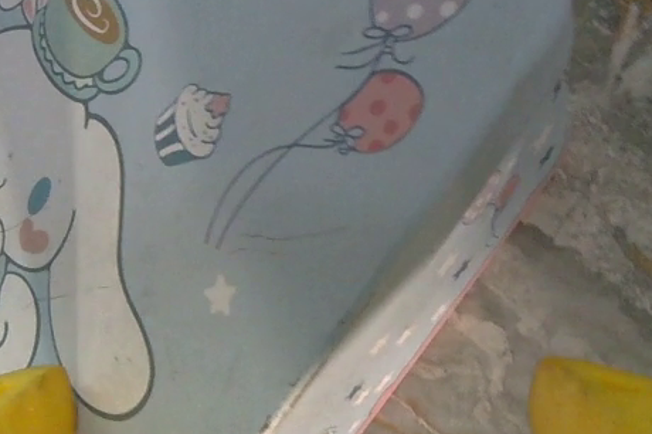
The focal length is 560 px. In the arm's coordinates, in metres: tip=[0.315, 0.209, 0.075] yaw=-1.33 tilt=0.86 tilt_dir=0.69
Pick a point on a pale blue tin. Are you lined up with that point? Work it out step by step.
Pale blue tin: pixel (268, 124)
Where the gripper would land, going straight down: (302, 390)
Gap right in the picture ≈ 0.004 m
Gap up in the picture ≈ 0.040 m
Picture right, in the arm's axes = (cos(yaw), sin(yaw)) = (cos(-1.33), sin(-1.33)) = (0.238, -0.971)
Picture up, in the arm's axes = (-sin(yaw), cos(yaw)) = (0.971, 0.238)
Move = gap right × picture right + gap up × picture up = 0.004 × (0.238, -0.971) + 0.040 × (0.971, 0.238) = (0.040, 0.006) m
Target = tip + move = (0.315, 0.209) + (0.040, 0.006) = (0.355, 0.215) m
Distance to move = √(0.040² + 0.006²) = 0.040 m
Lined up (within 0.02 m)? 0.040 ≥ 0.02, so no
